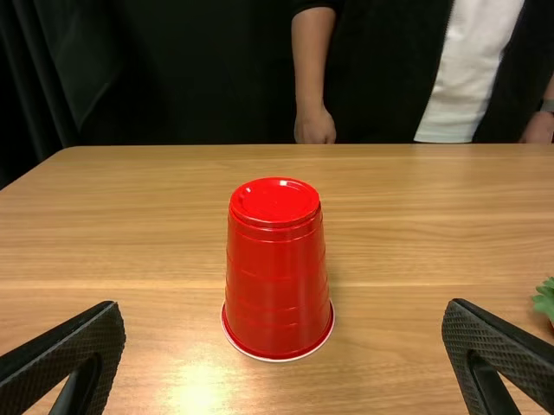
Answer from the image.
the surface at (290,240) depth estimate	217 mm.
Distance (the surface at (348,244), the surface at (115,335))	314 mm.
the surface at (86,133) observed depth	655 mm.
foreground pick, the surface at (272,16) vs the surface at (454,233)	The surface at (454,233).
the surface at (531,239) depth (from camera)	371 mm.
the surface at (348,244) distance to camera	370 mm.
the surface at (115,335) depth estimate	77 mm.
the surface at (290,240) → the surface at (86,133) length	606 mm.
